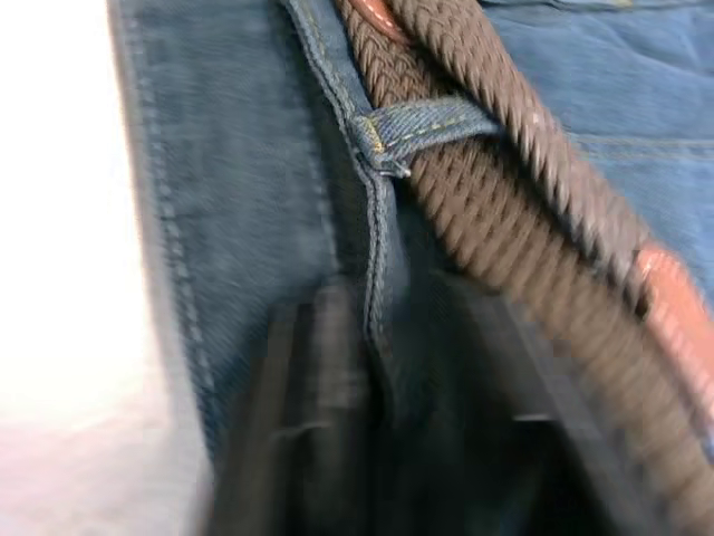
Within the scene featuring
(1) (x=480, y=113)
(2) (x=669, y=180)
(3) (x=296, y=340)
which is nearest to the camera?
(3) (x=296, y=340)

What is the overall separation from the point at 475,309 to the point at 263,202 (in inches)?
2.08

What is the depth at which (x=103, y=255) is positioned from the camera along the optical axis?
3.85 inches

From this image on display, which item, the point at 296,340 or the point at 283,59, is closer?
the point at 296,340

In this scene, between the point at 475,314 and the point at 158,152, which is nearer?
the point at 475,314

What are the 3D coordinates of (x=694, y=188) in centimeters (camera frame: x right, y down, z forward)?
(10.7, -2.3, 14.1)

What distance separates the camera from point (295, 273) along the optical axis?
9.5cm

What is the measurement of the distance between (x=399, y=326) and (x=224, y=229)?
43 mm

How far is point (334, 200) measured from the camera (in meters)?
0.102

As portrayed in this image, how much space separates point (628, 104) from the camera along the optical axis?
0.145 meters

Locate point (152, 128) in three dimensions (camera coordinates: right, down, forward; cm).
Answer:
(-5.3, -3.4, 11.1)

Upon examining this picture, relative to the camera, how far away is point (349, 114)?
10.4cm

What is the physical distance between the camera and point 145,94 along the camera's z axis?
11.4 cm

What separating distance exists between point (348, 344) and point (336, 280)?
0.026m

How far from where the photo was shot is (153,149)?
4.32 inches

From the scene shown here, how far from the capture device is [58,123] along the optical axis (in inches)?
4.13

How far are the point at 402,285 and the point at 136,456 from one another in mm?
62

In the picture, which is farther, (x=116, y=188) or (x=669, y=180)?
(x=669, y=180)

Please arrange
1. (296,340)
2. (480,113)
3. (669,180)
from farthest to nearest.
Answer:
(669,180), (480,113), (296,340)

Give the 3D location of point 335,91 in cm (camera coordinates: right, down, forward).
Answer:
(-0.6, -4.1, 10.8)

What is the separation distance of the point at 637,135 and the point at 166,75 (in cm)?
14.2

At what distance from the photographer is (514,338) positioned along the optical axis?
6.8 centimetres

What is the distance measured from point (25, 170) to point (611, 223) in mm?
127
